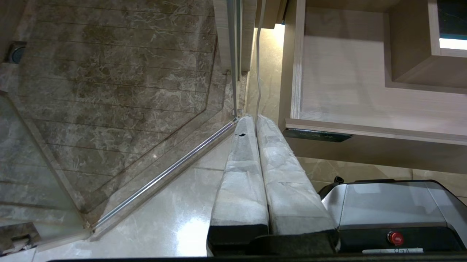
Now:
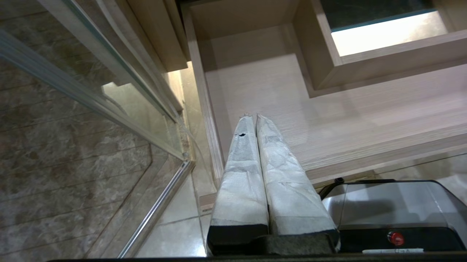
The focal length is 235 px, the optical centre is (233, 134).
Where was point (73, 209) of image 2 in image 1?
[125, 127]
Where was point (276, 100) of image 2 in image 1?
[350, 80]
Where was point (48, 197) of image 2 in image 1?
[107, 110]
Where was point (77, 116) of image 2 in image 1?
[151, 49]
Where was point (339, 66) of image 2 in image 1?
[436, 56]
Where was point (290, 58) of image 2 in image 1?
[378, 45]
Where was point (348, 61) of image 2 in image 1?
[448, 54]
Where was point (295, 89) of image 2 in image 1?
[372, 75]
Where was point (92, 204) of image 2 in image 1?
[142, 128]
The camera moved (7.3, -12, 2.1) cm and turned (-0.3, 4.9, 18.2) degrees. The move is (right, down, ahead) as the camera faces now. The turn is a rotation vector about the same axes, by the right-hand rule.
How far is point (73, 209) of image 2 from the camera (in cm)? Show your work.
Same point in image 1: (125, 127)
Lens distortion: small
Corrected for the turn = (125, 127) rotated by (0.3, -4.9, -18.2) degrees = (103, 164)
Shift in y = 164 - 209 = -45 px
Pixels from centre = 164 - 134 = 30 px
Depth = (focal length × move down - pixels from centre × move ahead) / shift = (235 × (-12) - 30 × 2.1) / (-45) = (-2820 - 63) / (-45) = -2883 / (-45) = 64.1 cm
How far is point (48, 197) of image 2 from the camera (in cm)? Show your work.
Same point in image 1: (107, 110)
Lens distortion: small
Corrected for the turn = (107, 110) rotated by (0.3, -4.9, -18.2) degrees = (79, 153)
Shift in y = 153 - 197 = -44 px
Pixels from centre = 153 - 134 = 19 px
Depth = (focal length × move down - pixels from centre × move ahead) / shift = (235 × (-12) - 19 × 2.1) / (-44) = (-2820 - 39.9) / (-44) = -2859.9 / (-44) = 65.0 cm
